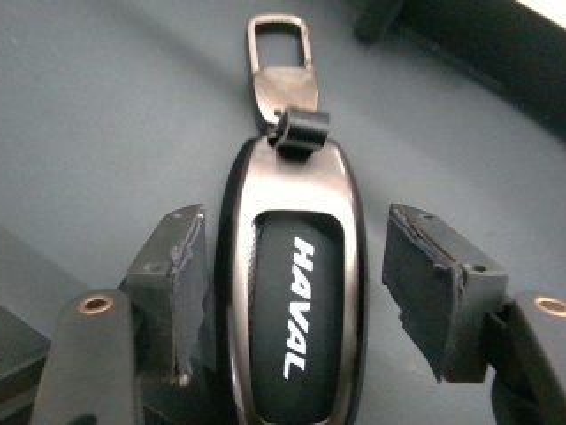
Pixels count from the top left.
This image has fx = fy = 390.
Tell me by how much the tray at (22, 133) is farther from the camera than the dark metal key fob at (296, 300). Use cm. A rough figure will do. Approximately 3 cm.
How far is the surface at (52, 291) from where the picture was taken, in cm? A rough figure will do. Approximately 11 cm.
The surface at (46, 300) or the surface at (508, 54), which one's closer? The surface at (46, 300).
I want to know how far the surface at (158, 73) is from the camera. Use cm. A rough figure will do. Approximately 13 cm.
